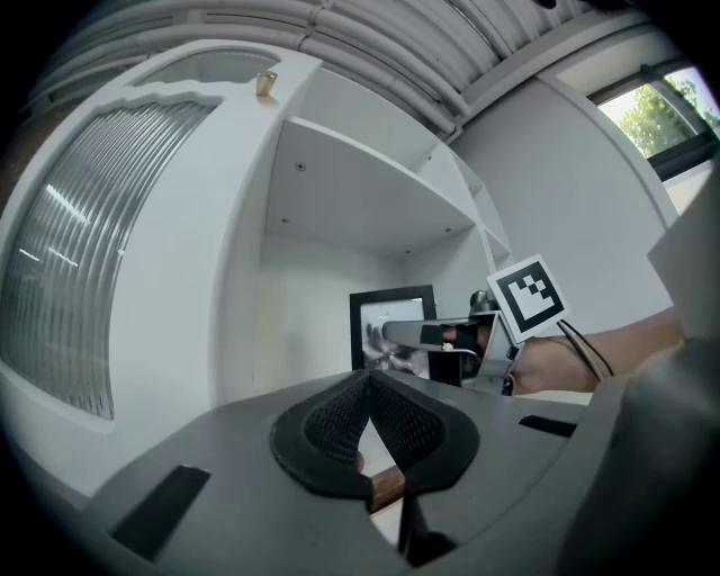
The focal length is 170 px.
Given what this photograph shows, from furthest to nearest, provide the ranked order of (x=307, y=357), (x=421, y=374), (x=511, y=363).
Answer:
1. (x=307, y=357)
2. (x=421, y=374)
3. (x=511, y=363)

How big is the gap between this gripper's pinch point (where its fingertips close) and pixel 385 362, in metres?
0.102

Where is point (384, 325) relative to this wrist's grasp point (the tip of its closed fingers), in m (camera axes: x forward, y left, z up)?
(0.087, -0.015, 0.007)

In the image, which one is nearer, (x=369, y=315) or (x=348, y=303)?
(x=369, y=315)

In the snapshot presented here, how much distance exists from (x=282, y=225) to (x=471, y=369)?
377mm

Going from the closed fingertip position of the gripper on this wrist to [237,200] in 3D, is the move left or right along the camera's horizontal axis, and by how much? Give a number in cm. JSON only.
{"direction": "left", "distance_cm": 7.6}

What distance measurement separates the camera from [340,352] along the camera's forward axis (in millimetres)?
344

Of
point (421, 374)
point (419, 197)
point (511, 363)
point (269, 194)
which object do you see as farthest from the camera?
point (419, 197)

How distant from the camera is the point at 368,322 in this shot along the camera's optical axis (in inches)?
8.71

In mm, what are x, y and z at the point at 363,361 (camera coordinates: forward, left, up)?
(209, 1, -98)

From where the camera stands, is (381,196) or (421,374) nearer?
(421,374)

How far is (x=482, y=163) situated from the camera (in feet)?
2.718

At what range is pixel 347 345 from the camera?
355 millimetres

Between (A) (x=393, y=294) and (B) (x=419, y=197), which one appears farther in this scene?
(B) (x=419, y=197)

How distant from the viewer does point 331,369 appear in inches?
12.76

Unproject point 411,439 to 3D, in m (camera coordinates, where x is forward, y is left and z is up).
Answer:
(0.063, -0.022, -0.073)

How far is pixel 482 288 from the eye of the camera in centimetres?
30.7

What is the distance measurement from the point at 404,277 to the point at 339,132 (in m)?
0.459

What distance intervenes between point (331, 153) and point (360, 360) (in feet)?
0.860

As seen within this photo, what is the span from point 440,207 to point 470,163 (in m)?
1.098

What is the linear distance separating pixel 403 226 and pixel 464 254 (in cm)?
15.2

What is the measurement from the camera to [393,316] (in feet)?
0.699

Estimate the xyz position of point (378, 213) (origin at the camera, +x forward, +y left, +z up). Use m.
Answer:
(0.291, -0.025, 0.131)

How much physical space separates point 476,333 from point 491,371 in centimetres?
4.0

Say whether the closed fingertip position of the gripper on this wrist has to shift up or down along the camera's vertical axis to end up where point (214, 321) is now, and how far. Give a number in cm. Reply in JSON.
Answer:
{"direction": "up", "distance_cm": 3.8}

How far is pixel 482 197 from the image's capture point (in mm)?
555

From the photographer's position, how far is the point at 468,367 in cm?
16.2
